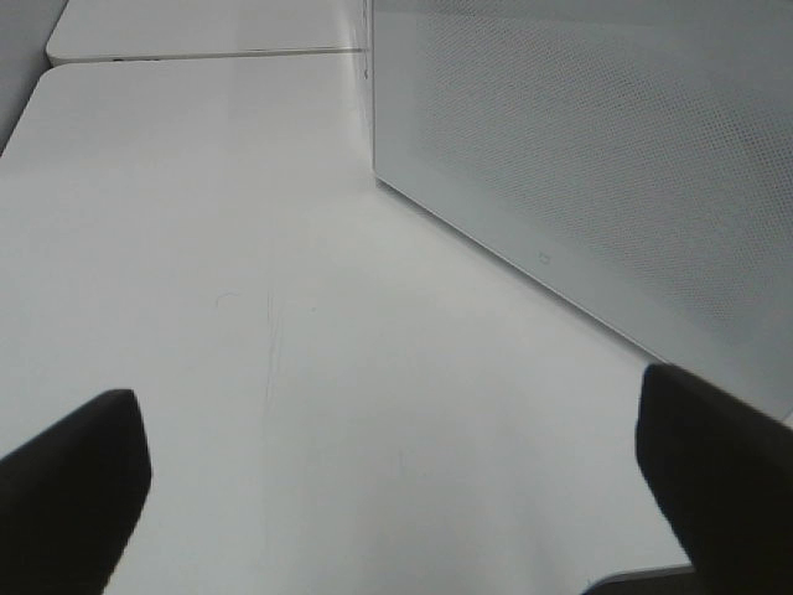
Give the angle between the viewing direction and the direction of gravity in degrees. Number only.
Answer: 39
